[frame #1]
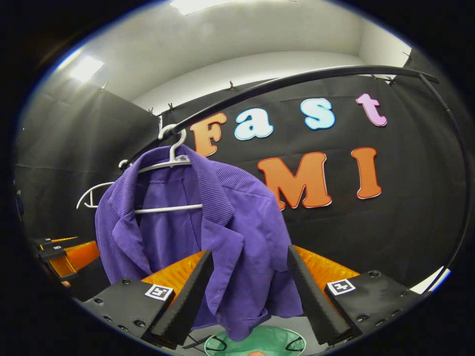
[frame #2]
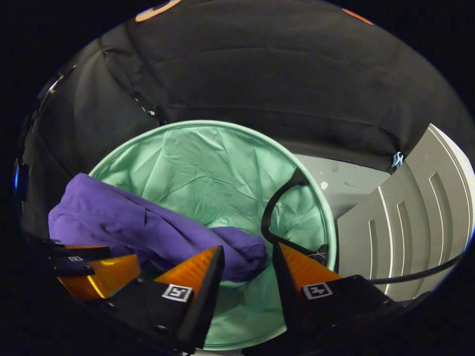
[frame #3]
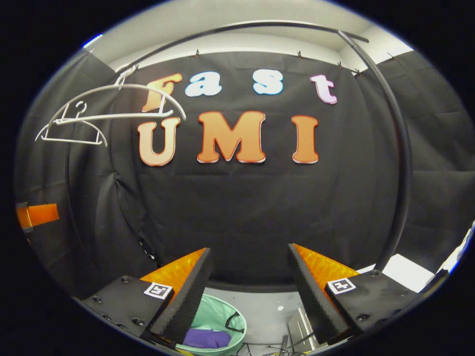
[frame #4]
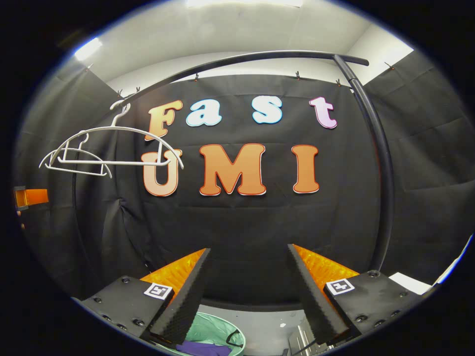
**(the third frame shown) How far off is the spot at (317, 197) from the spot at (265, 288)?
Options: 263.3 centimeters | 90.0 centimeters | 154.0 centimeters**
90.0 centimeters

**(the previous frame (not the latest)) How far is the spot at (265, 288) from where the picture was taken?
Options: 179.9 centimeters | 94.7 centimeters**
94.7 centimeters

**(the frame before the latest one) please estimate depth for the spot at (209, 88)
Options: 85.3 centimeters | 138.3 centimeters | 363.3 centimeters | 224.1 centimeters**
85.3 centimeters

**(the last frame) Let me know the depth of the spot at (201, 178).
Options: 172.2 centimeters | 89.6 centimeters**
89.6 centimeters

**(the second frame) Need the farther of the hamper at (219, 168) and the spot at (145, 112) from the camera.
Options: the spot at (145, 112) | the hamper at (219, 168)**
the spot at (145, 112)

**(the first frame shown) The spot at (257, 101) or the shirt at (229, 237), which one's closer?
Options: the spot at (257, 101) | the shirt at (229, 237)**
the shirt at (229, 237)

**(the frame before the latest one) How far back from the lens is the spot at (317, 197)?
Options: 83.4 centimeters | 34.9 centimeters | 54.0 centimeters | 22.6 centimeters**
83.4 centimeters

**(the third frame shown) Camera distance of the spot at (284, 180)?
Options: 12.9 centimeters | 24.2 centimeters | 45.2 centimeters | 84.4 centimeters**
84.4 centimeters

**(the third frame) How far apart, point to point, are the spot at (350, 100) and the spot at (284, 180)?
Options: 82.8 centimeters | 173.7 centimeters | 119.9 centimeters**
82.8 centimeters

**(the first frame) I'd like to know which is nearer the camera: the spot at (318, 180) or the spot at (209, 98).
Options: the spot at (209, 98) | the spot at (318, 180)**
the spot at (318, 180)

